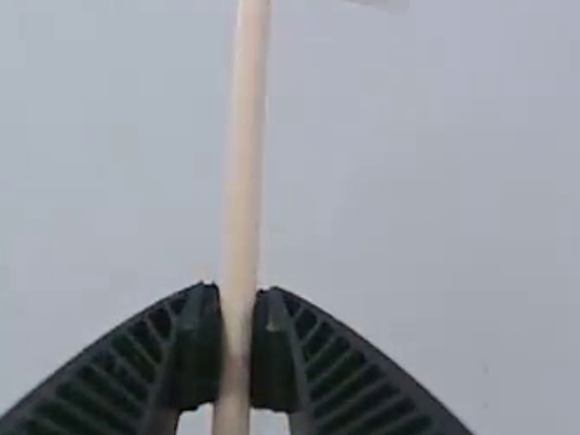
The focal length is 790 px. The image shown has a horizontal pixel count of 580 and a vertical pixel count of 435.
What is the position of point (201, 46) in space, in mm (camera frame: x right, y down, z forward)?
(-50, -96, 437)

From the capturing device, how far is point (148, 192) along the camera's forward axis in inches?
17.80

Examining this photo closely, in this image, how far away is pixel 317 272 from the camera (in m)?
0.447

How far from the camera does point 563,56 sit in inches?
16.49

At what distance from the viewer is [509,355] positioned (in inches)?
17.29

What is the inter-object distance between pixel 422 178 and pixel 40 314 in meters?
0.235

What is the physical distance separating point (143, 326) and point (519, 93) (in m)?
0.350

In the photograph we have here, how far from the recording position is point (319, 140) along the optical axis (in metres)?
0.438

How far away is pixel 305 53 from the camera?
433mm

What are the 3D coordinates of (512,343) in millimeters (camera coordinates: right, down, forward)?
(120, 67, 438)

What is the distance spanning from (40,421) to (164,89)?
1.191ft

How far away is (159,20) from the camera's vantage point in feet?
1.437

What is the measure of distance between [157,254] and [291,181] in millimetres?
88

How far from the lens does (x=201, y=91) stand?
0.440 m

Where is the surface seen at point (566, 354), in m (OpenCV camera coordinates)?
(0.147, 0.072, 0.436)

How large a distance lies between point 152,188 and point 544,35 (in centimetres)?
23.1

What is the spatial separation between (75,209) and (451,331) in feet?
0.733

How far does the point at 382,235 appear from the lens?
0.441m
